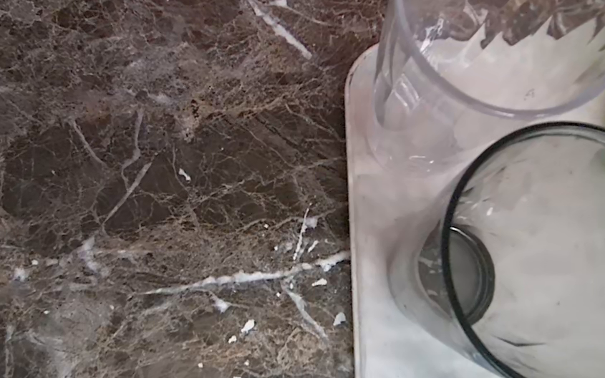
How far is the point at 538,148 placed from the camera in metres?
0.17

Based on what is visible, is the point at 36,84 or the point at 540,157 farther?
the point at 36,84

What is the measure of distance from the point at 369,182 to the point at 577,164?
0.440ft

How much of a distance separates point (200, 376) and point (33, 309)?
0.353 ft

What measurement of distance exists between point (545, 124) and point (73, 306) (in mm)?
261

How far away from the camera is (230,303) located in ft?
0.93

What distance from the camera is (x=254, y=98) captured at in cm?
31.1

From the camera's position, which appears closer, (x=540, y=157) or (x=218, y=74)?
(x=540, y=157)

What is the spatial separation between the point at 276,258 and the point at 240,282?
2.5 cm

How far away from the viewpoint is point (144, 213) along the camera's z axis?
0.29 meters

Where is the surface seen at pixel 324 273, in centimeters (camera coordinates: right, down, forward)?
(1.2, 4.8, 29.0)

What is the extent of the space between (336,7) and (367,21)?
0.02 metres

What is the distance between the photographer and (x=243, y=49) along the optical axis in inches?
12.51

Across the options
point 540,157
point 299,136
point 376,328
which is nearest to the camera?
point 540,157

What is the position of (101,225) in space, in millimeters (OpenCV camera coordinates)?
(-125, 22, 291)

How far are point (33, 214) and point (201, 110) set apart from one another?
0.395ft

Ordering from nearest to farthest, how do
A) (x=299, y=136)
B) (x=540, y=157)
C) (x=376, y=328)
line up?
(x=540, y=157) < (x=376, y=328) < (x=299, y=136)

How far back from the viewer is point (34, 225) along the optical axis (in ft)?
0.95

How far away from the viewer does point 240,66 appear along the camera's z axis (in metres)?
0.32

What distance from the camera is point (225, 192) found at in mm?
298

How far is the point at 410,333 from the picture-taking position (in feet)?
0.93

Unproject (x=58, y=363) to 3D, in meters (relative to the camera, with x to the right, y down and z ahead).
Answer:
(-0.145, 0.096, 0.274)
